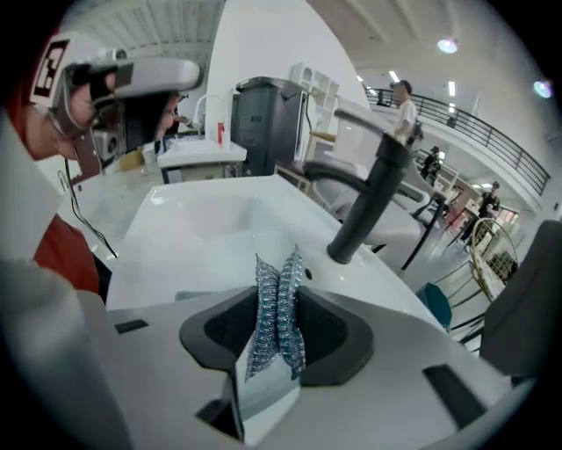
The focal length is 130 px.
is the blue glittery scrubber seen at (277, 310) nearer to camera compared to the spot at (330, 228) yes
Guess how far the spot at (320, 306) is from the lens. about 7 centimetres
Between the faucet seen at (370, 195) and the spot at (267, 218), which is further from where the shot was taken? the spot at (267, 218)
Is the distance from the camera to the spot at (310, 304) smaller than the distance from the camera to the spot at (324, 129)? yes
Find the distance between the spot at (296, 162) and the camera. about 102 centimetres
What's the camera's distance to the spot at (272, 128)? about 91 centimetres
